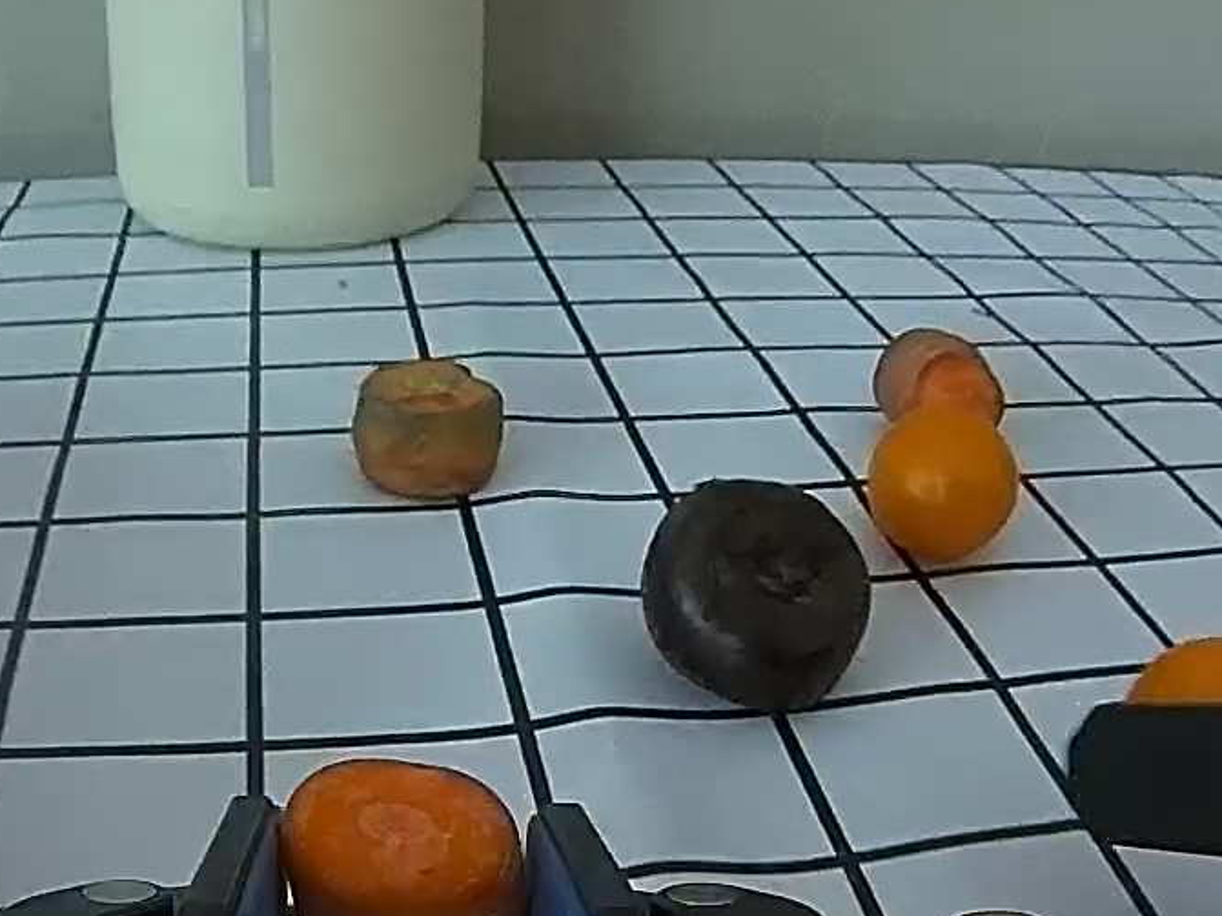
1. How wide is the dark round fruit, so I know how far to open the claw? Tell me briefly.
Probably around 4.2 cm.
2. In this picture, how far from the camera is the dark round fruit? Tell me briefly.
Maybe 23.3 cm.
